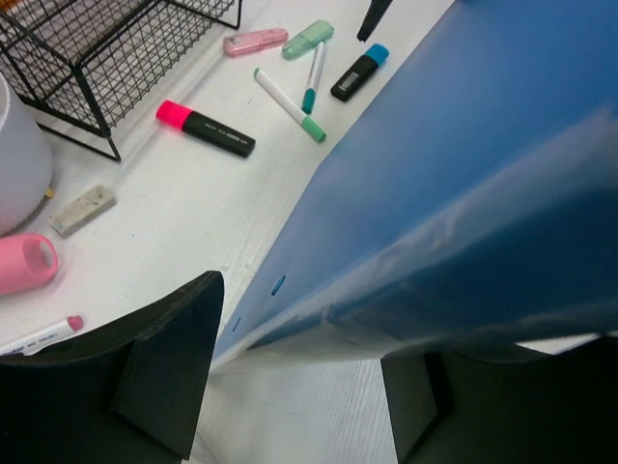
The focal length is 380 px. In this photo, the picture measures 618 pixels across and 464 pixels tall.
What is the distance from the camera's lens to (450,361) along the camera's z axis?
0.227 ft

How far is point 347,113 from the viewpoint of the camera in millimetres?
438

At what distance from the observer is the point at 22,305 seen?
0.974 ft

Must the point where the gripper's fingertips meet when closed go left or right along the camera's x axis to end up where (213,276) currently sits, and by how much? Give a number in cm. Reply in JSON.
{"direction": "left", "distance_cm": 3.1}

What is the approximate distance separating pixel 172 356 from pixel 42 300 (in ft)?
0.893

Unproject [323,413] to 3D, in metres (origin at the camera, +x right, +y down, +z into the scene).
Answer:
(0.009, 0.137, 0.291)

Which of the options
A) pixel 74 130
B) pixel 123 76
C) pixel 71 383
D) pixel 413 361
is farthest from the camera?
pixel 123 76

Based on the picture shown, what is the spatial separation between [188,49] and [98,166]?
18.9 cm

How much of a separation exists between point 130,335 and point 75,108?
0.394 meters

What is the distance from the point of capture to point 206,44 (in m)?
0.459

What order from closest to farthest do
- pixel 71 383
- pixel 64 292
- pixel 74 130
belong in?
1. pixel 71 383
2. pixel 64 292
3. pixel 74 130

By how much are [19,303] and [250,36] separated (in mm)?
377

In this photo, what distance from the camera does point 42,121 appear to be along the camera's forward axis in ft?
1.236

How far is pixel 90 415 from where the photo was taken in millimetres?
63

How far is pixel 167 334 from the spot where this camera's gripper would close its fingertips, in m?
0.063

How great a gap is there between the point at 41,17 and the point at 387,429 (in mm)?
563

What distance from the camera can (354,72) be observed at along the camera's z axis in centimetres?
45.3

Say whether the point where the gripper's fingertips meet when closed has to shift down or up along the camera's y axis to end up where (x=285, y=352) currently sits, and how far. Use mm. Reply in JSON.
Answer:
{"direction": "down", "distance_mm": 21}

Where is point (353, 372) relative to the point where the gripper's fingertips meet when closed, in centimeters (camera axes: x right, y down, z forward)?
(4.0, 9.5, 15.9)

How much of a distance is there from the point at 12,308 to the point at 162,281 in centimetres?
11.5

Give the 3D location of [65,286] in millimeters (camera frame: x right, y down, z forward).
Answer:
(-204, 41, 308)

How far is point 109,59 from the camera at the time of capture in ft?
1.388

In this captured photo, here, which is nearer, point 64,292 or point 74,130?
point 64,292

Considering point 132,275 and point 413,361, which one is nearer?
point 413,361

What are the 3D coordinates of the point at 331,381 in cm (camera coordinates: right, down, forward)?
(1.6, 11.6, 30.3)

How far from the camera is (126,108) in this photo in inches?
15.59
